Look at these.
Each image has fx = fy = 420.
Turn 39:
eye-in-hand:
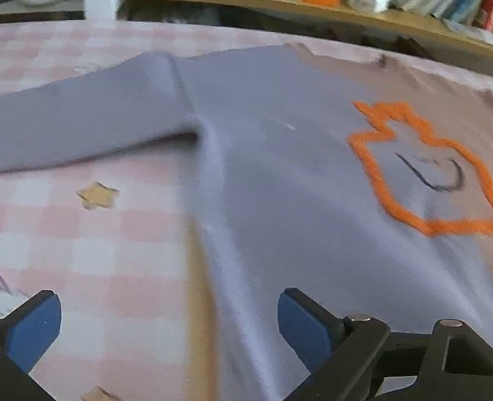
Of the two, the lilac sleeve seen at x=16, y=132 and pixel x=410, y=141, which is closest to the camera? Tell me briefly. Pretty sure it's the lilac sleeve seen at x=16, y=132.
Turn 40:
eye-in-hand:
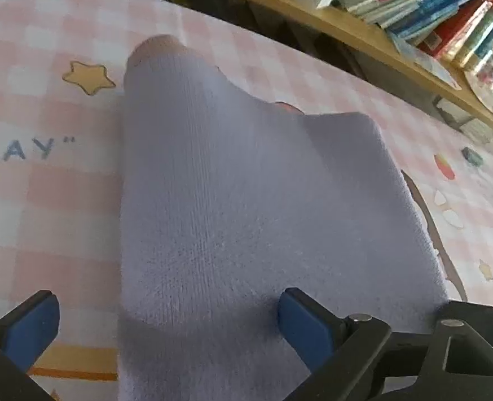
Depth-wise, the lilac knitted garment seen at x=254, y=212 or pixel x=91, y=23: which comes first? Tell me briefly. Going with the lilac knitted garment seen at x=254, y=212.
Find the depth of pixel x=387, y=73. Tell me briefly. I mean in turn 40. I'd estimate 71.8 centimetres.
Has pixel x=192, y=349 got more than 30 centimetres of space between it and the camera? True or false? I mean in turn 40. false
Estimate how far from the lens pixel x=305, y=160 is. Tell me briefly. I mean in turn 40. 21.8 centimetres from the camera.
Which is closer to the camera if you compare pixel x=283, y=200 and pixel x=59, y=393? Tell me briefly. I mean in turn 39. It's pixel x=59, y=393.
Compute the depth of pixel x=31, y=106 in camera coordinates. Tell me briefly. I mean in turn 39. Close to 32.8 centimetres.
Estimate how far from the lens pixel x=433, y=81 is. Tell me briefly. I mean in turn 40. Depth: 54.0 centimetres.
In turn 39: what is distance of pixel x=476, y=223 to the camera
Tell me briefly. I'd estimate 29.7 centimetres.
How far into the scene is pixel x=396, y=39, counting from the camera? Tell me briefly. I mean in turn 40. The camera is 54.3 centimetres from pixel x=396, y=39.
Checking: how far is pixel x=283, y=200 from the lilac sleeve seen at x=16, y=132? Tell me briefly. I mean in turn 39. Best guess: 21.7 centimetres.
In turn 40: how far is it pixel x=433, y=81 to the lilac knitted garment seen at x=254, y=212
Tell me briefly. They're about 48.3 centimetres apart.
